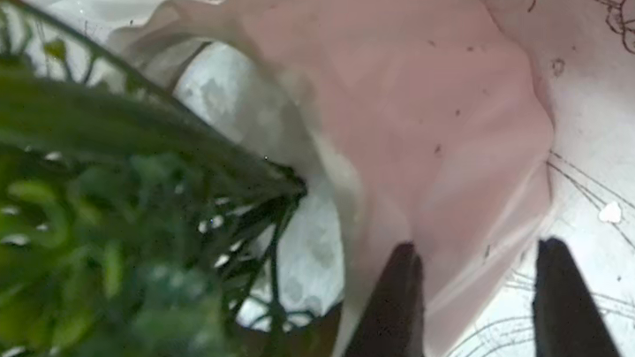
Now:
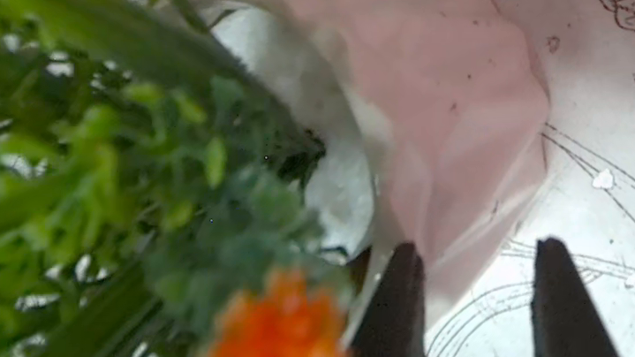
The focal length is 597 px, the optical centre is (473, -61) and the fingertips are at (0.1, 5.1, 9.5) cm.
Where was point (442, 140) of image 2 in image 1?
[423, 186]
